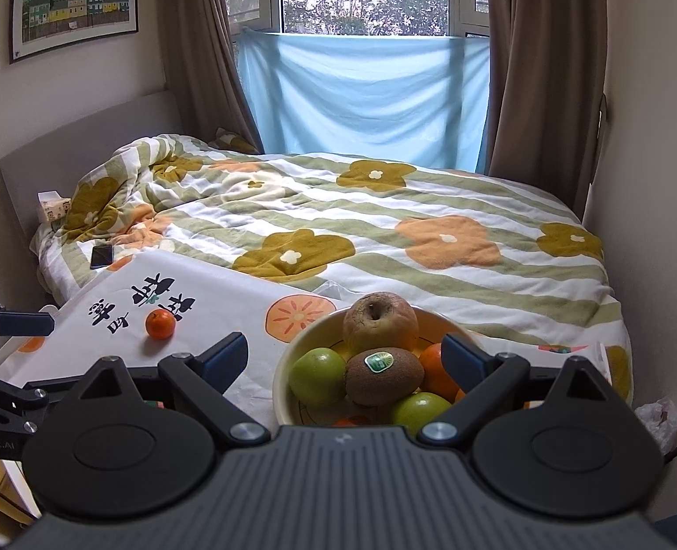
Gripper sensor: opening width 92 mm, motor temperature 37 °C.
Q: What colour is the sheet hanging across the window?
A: The sheet hanging across the window is light blue.
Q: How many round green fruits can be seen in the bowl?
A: There are two round green fruits in the bowl.
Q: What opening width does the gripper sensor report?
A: 92 mm.
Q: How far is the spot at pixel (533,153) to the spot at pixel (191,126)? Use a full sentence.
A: The spot at pixel (533,153) and the spot at pixel (191,126) are 1811 mm apart.
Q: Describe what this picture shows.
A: A robot gripper reaches towards a bowl of fruit on a printed cloth, with a bed in flowery, striped bedding and a window behind it.
